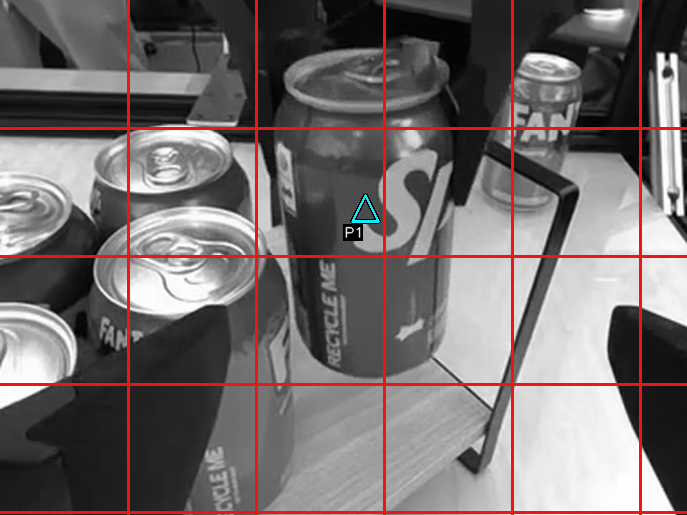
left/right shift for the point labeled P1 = 1 cm left
